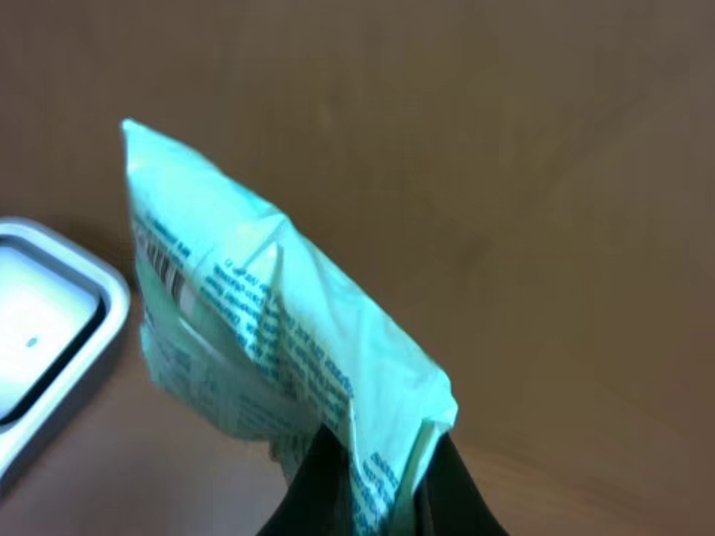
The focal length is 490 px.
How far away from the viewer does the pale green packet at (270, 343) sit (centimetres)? 8.9 cm
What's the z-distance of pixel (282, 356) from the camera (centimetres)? 8.8 cm
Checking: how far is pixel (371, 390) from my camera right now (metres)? 0.075 m
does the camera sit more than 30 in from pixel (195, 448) Nope
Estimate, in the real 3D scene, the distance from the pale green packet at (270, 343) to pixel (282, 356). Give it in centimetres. 0.3 cm
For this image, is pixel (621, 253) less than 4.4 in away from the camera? Nope
